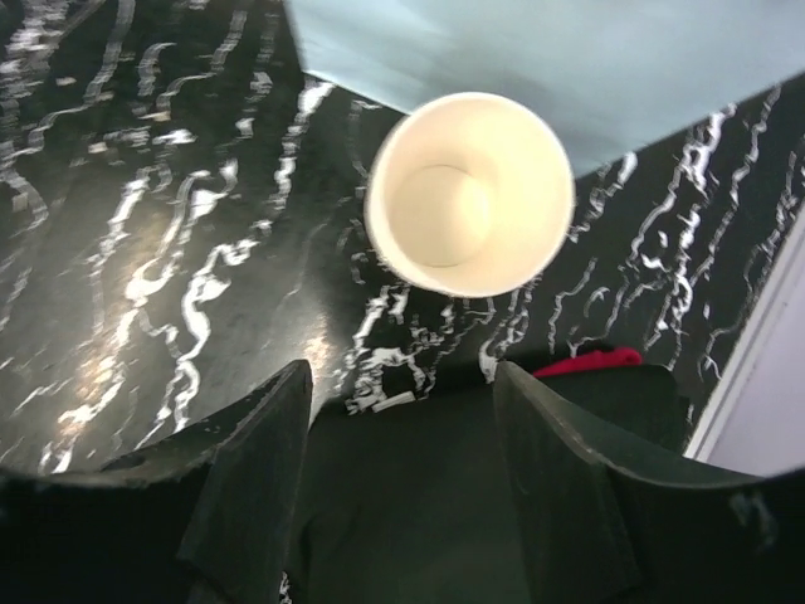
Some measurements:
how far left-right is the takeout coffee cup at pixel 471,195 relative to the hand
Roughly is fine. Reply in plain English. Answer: Measured sideways from the fingers, the position of the takeout coffee cup at pixel 471,195 is 0.04 m right.
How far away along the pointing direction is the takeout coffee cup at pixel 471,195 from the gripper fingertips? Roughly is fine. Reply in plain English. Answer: The approach depth from the fingertips to the takeout coffee cup at pixel 471,195 is about 0.16 m.
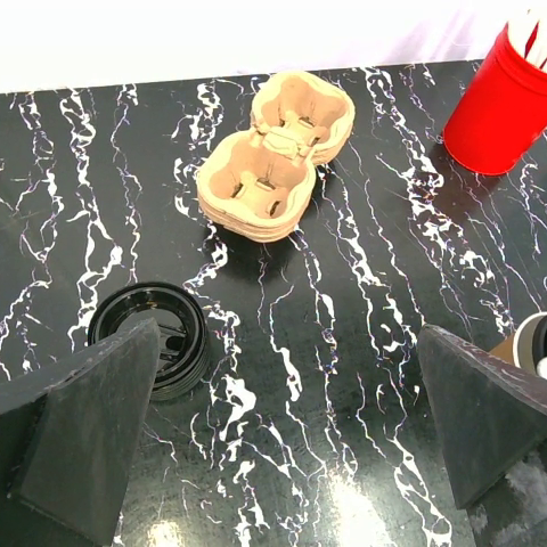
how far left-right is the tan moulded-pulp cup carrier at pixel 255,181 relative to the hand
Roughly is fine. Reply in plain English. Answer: Measured sideways from the fingers, the position of the tan moulded-pulp cup carrier at pixel 255,181 is 0.04 m left.
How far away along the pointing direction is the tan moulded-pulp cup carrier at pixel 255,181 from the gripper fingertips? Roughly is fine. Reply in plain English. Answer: The approach depth from the fingertips to the tan moulded-pulp cup carrier at pixel 255,181 is about 0.31 m.
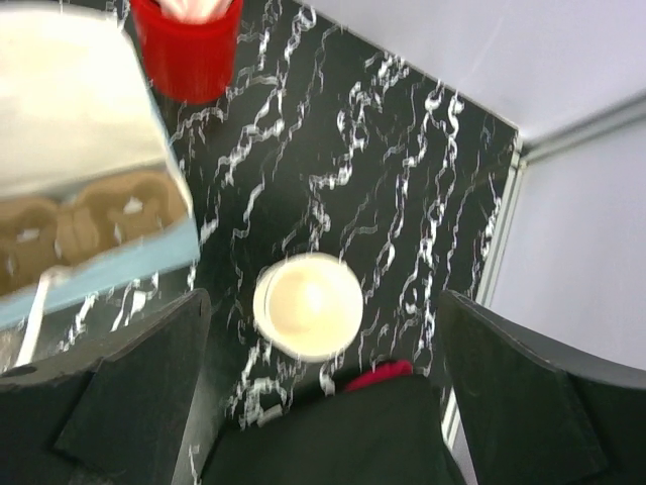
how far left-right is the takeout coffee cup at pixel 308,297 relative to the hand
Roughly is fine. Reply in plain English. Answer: Measured sideways from the fingers, the position of the takeout coffee cup at pixel 308,297 is 0.02 m left.
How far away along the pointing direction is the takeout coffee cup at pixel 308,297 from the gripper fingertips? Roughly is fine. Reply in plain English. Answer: The approach depth from the fingertips to the takeout coffee cup at pixel 308,297 is about 0.15 m.
